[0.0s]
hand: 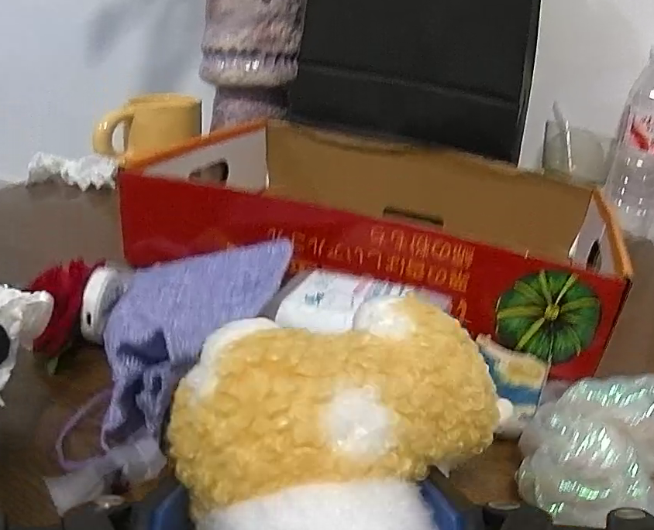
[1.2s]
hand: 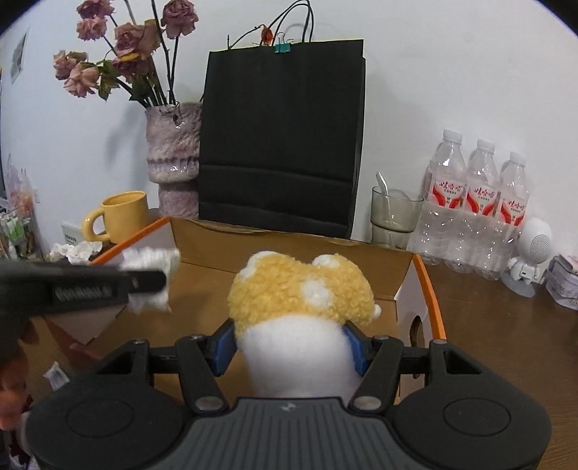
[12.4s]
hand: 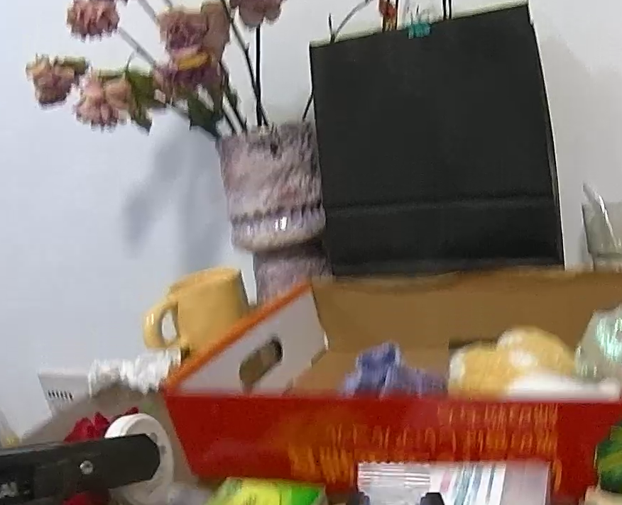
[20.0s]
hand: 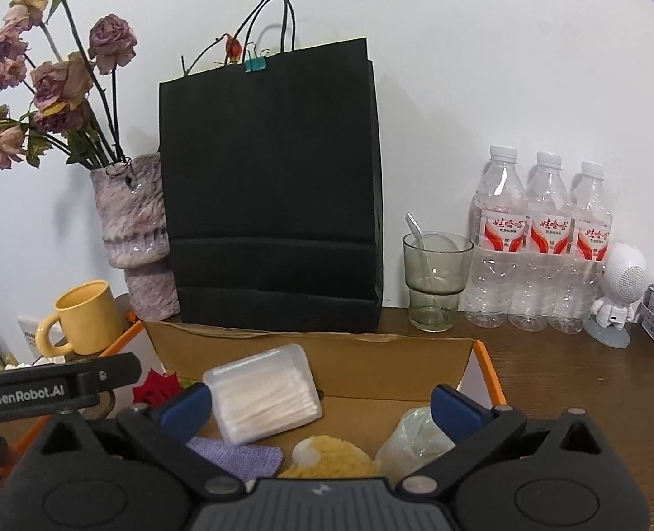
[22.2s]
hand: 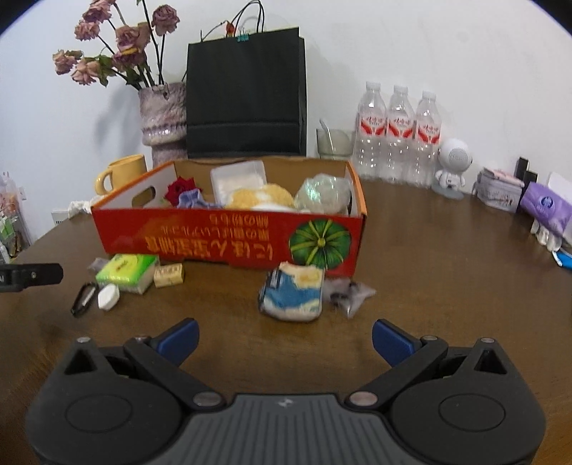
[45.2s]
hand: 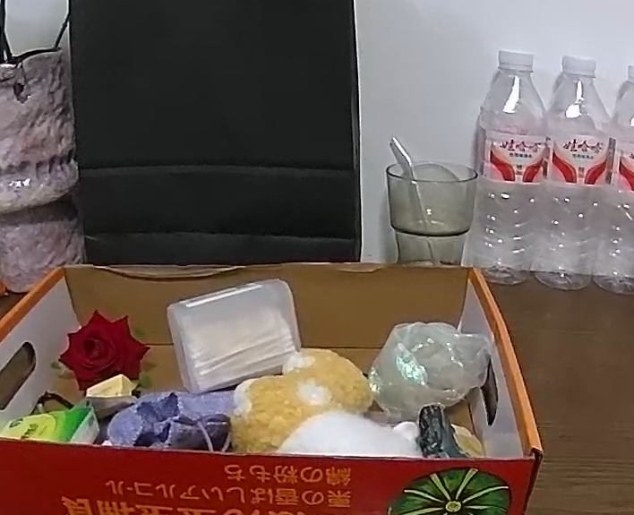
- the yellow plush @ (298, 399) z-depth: 35.5 cm
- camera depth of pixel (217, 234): 59.7 cm
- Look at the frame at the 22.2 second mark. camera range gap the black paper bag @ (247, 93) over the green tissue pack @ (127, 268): 20.4 cm
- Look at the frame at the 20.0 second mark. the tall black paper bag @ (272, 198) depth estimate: 34.1 cm
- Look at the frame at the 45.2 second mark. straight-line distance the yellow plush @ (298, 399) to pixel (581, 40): 46.7 cm
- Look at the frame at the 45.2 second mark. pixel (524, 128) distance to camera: 58.8 cm
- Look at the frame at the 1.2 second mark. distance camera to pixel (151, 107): 37.8 cm
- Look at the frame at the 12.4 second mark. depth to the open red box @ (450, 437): 24.0 cm
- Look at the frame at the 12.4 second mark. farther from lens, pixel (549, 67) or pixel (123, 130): Pixel (123, 130)
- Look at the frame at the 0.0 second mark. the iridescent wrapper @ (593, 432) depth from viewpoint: 19.7 cm
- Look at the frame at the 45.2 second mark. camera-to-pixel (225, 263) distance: 60.6 cm
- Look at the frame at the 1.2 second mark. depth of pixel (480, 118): 31.8 cm
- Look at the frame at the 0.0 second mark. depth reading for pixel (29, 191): 56.1 cm
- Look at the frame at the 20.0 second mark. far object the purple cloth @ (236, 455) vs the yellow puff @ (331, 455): The purple cloth
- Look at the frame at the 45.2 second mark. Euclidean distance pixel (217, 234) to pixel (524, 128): 29.7 cm
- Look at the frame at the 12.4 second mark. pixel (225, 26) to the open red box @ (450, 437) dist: 48.8 cm
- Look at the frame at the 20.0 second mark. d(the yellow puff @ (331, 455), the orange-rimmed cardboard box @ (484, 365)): 13.1 cm
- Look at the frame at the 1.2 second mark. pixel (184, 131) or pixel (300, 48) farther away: Pixel (184, 131)
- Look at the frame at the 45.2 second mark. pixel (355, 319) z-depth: 51.4 cm
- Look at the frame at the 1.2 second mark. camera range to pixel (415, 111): 36.1 cm
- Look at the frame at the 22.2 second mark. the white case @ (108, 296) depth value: 22.3 cm
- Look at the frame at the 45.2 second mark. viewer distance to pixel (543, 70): 61.4 cm
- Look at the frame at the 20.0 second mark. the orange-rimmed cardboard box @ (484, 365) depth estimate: 22.4 cm
